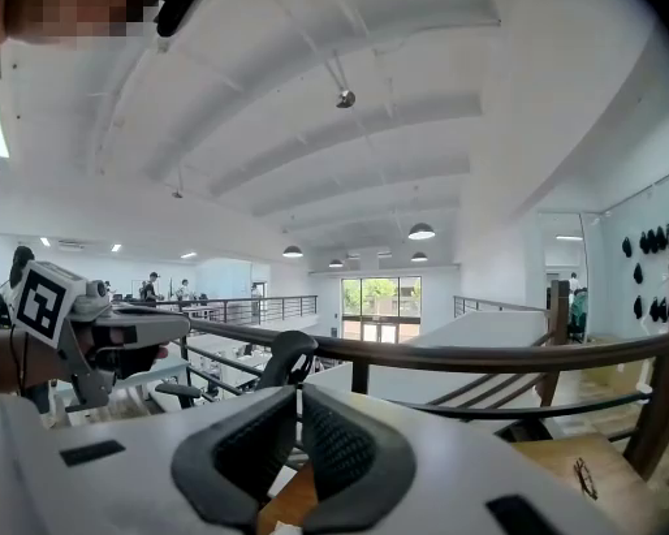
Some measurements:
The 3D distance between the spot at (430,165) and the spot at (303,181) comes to 8.8 feet.
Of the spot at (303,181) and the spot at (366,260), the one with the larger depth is the spot at (366,260).
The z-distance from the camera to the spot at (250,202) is 16.0 feet.
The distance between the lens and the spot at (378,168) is 12.8 feet.
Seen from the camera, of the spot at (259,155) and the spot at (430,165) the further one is the spot at (430,165).
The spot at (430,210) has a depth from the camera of 16.2 feet.
